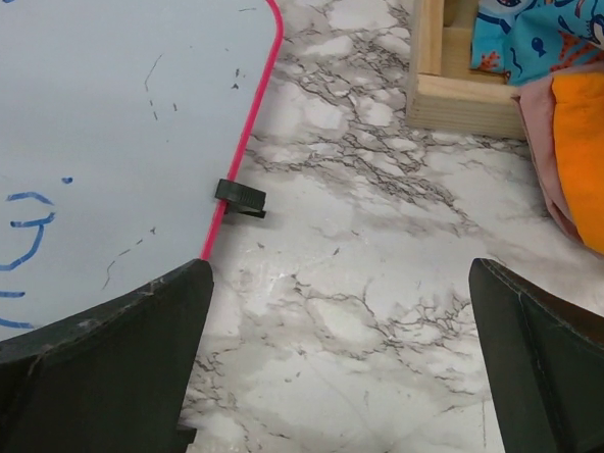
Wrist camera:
Right or left — which way should the gripper go to line up with the pink-edged whiteboard at column 100, row 60? Return JSON.
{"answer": "left"}
Judging by the camera view, is the small black clip within 3 inches of the gripper's fingertips, straight-line? Return JSON.
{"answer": false}
vertically in the picture, does the small black clip go down or up to reach the pink-edged whiteboard at column 100, row 60? Return JSON.
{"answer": "up"}
If the gripper moves 8.8 inches straight forward, do its fingertips overshoot the position level with the pink-edged whiteboard at column 100, row 60? Return JSON.
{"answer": true}
